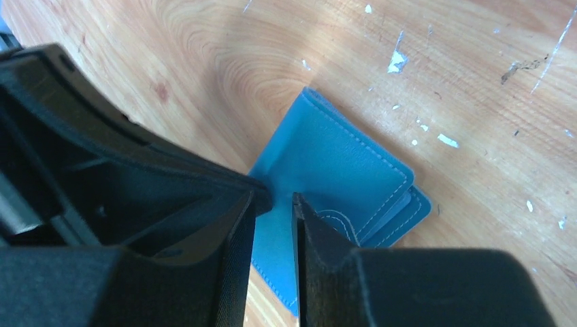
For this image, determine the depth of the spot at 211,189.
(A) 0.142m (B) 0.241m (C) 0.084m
A
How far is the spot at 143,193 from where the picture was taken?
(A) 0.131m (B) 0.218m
A
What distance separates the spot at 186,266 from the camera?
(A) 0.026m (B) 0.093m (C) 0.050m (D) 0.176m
C
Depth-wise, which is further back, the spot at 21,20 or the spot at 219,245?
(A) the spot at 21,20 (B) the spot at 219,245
A
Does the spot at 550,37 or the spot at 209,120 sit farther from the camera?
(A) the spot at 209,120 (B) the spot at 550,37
A
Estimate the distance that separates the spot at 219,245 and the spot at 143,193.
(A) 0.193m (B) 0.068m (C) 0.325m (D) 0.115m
B
